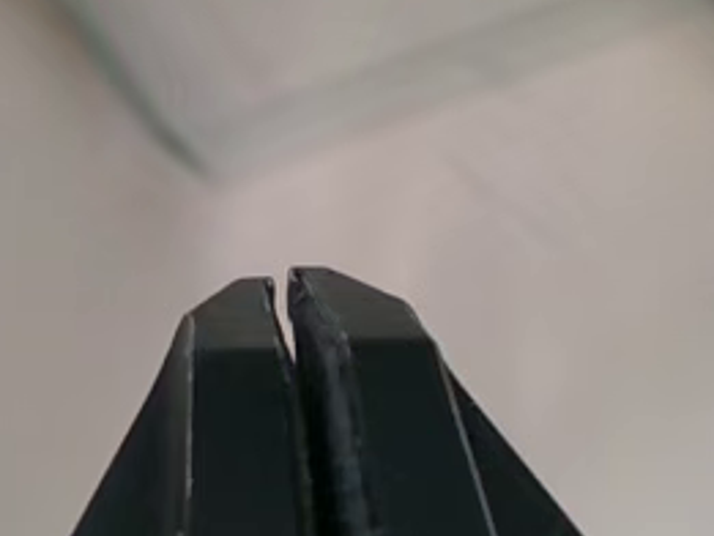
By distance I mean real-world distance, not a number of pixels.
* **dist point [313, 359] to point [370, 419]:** 0.9 cm.
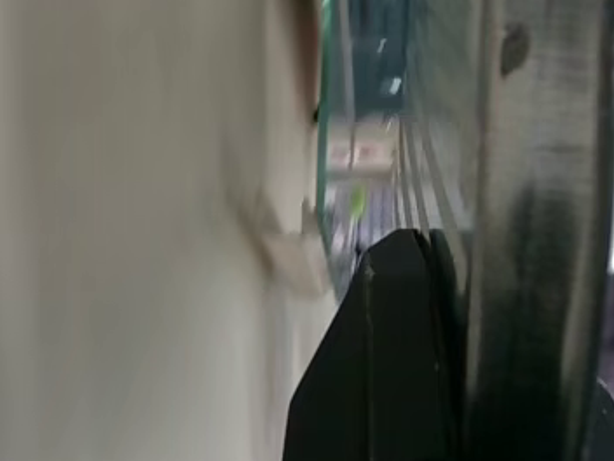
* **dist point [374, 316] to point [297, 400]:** 1.1 cm.
